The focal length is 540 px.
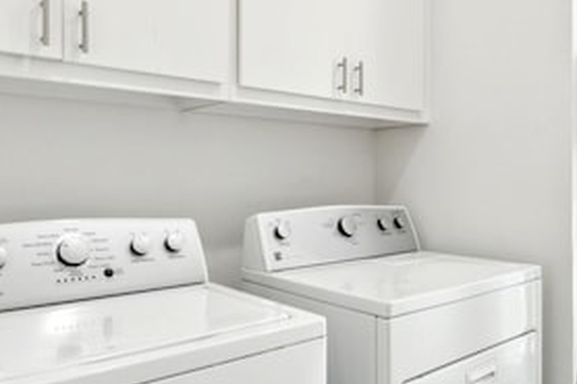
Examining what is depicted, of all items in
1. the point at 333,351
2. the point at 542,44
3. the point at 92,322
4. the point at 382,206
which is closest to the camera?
the point at 92,322

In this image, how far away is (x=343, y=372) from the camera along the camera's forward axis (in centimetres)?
124

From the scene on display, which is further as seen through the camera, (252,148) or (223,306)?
(252,148)

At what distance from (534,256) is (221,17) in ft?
3.77

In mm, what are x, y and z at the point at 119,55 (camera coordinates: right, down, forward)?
(-357, -302, 1236)

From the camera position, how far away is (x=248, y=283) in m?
1.60

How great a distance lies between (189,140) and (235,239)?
1.14 feet

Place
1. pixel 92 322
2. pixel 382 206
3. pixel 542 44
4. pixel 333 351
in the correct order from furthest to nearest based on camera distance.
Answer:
1. pixel 382 206
2. pixel 542 44
3. pixel 333 351
4. pixel 92 322

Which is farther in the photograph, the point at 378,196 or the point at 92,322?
the point at 378,196

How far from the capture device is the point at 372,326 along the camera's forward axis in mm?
1172

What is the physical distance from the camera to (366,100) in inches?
67.1

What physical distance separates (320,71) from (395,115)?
361 millimetres

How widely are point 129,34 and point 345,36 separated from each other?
0.67 metres

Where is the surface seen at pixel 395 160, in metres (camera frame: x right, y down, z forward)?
(0.43, -0.12, 2.06)

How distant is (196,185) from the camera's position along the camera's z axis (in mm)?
1704

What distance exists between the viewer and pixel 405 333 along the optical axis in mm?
1171

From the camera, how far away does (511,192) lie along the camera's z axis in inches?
65.3

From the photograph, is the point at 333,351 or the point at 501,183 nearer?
the point at 333,351

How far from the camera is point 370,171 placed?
2.15 meters

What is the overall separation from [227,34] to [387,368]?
0.89m

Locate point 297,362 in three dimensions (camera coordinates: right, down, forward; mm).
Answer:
(25, 307, 995)

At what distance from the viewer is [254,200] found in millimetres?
1825

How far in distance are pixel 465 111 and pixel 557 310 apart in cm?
71
